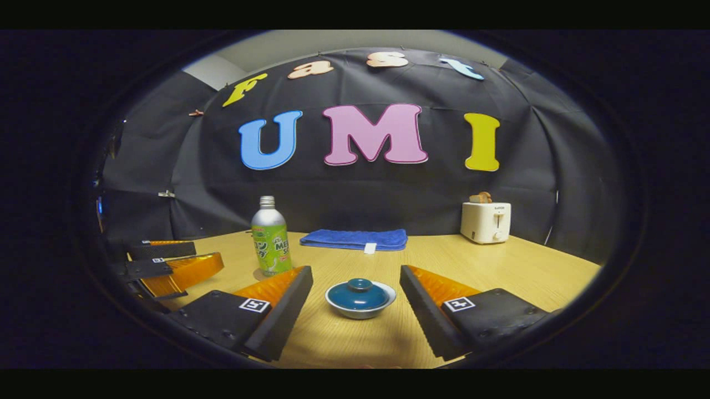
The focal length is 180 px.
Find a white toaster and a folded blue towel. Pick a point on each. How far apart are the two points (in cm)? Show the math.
White toaster: at (486, 221), depth: about 44.3 cm
Folded blue towel: at (355, 239), depth: about 59.8 cm
Offset in the image plane: about 42.0 cm
Depth offset = 59.8 - 44.3 = 15.5 cm
Straight-line distance = sqrt(offset in the image plane^2 + depth offset^2) = sqrt(42.0^2 + 15.5^2) = 44.8 cm
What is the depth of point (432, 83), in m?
0.51
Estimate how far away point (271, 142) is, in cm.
61.9
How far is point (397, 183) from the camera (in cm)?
63.4
